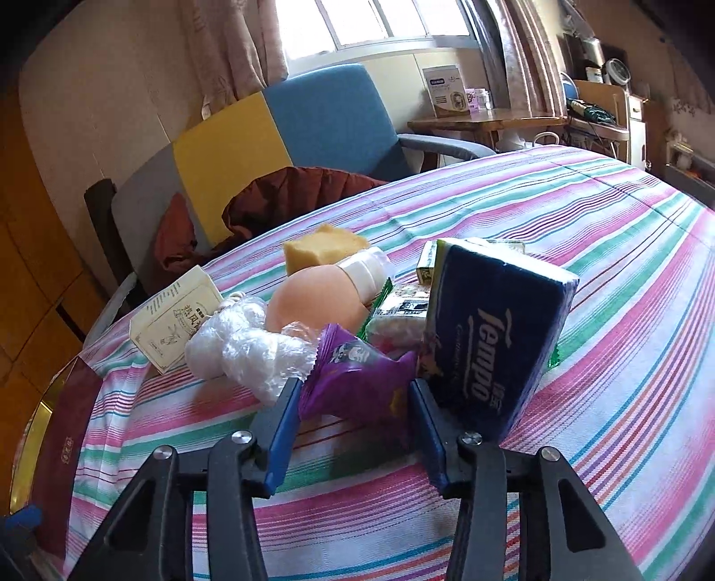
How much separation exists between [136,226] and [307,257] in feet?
3.268

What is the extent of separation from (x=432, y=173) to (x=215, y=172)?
73.2 cm

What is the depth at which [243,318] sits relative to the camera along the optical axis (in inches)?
6.96

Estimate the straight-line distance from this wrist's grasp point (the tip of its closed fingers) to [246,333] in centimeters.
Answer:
7.0

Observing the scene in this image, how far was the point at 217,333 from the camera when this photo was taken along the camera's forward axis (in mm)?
168

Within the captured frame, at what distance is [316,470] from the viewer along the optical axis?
0.115m

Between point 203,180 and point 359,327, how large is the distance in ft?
2.929

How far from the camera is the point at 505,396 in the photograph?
3.28 inches

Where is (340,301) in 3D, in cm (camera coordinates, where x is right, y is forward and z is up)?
(-1.0, 17.3, 0.7)

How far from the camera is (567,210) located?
214 mm

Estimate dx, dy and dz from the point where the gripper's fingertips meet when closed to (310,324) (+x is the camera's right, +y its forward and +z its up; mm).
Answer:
(-29, 39, 29)

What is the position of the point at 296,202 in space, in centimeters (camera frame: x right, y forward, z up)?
(-12.0, 51.7, 22.2)

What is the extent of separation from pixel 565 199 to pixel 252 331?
1.125 feet

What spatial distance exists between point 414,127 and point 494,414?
1242 millimetres

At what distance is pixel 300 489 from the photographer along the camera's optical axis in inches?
4.32

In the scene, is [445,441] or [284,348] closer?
[445,441]

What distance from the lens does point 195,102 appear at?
2.428 feet

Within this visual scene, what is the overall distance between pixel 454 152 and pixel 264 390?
0.675 m

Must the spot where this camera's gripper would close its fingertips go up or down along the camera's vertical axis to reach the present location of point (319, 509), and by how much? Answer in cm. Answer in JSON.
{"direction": "down", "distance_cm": 5.2}

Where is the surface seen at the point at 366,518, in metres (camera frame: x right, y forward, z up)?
(0.004, 0.092, -0.087)

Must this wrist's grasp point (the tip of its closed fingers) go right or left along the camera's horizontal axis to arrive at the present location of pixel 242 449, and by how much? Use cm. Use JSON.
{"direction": "left", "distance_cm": 3.4}

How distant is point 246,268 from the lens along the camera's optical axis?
32.0cm

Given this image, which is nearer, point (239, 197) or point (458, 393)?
point (458, 393)

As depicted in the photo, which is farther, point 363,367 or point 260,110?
point 260,110

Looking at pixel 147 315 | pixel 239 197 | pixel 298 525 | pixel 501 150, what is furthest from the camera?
pixel 501 150

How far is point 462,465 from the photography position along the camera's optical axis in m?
0.067

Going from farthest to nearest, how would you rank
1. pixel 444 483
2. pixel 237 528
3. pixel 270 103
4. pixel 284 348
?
pixel 270 103, pixel 284 348, pixel 444 483, pixel 237 528
